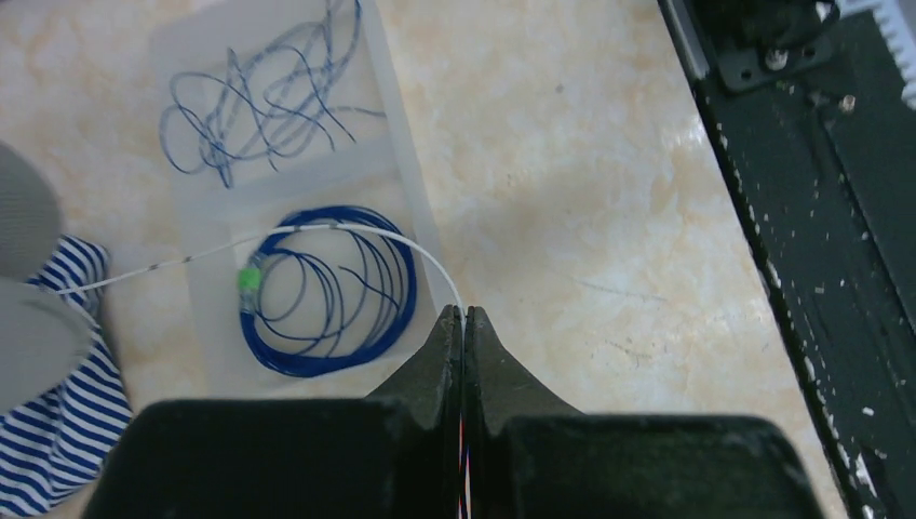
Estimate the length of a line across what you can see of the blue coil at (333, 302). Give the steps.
Physical size ≈ 13.9 cm
Edge pixels: (240, 307), (416, 299)
Size in the image = √((416 - 240)² + (307 - 299)²) = 176 px
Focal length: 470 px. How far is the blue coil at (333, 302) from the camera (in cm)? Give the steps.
Depth = focal length · physical size / size in the image = 470 · 13.9 / 176 = 37.1 cm
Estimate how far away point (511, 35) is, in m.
0.36
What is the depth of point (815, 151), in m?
0.31
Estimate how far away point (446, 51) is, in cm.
36.8
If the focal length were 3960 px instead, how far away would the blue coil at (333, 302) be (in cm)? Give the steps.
Depth = focal length · physical size / size in the image = 3960 · 13.9 / 176 = 312.8 cm
